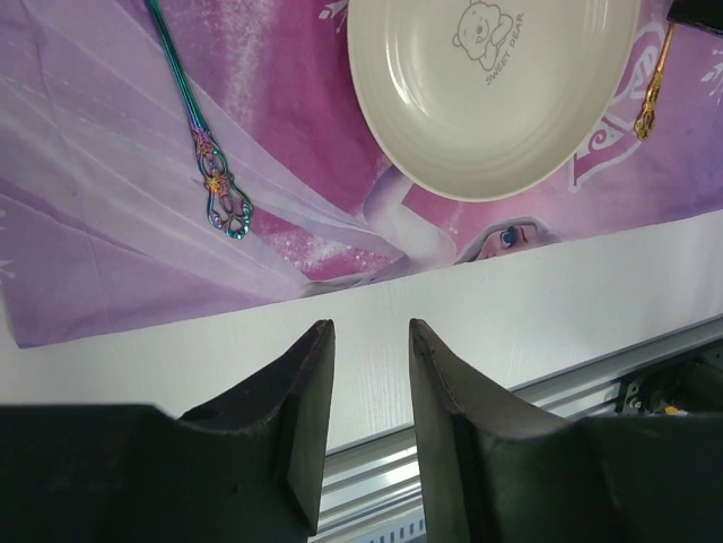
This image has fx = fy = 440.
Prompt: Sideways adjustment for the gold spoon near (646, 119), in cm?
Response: right 22.1cm

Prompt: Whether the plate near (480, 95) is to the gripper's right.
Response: yes

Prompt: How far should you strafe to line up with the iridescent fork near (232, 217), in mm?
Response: left 81mm

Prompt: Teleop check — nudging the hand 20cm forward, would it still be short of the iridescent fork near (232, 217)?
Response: no

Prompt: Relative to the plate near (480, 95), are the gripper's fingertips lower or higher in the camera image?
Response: lower

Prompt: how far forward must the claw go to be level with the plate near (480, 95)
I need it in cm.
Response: 19.1cm

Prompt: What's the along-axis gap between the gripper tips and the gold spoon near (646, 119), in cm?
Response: 24.1cm

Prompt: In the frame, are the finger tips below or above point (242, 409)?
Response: above

